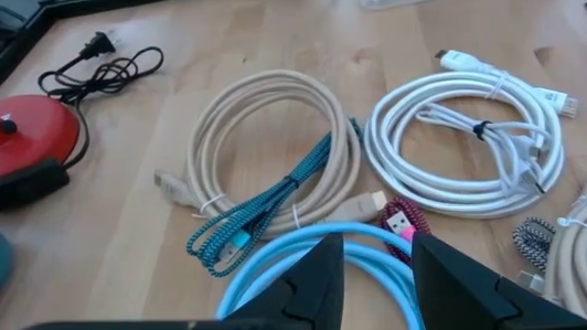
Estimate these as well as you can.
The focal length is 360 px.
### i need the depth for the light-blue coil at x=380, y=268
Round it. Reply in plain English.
From where the picture was taken, the light-blue coil at x=380, y=268 is about 9 inches away.

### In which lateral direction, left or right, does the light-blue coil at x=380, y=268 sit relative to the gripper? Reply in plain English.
The lateral correction needed for the light-blue coil at x=380, y=268 is to the right.

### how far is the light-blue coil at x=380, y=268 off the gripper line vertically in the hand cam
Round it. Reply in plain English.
From the hand camera's perspective, the light-blue coil at x=380, y=268 is offset from the gripper centerline by 3 inches down.

